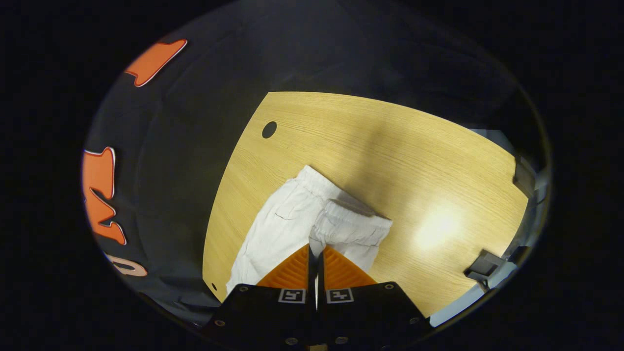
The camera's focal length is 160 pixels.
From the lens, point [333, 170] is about 10.7 inches away.
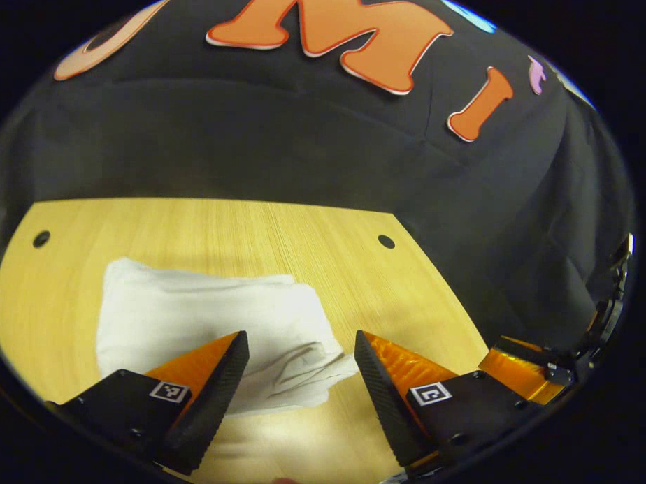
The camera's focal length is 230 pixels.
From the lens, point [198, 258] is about 15.2 inches away.
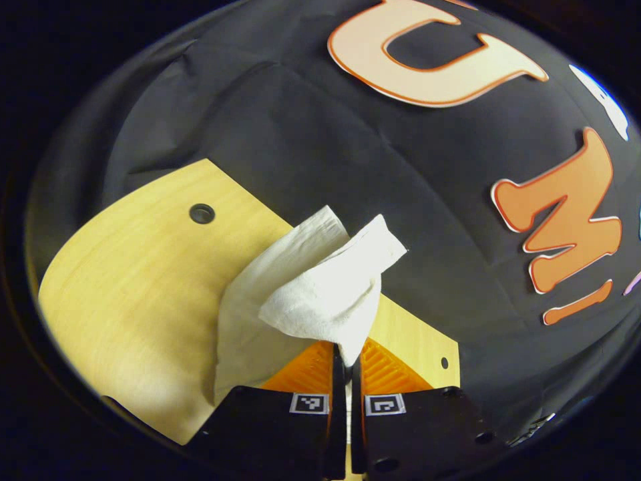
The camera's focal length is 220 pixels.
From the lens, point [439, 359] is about 23.3 inches away.
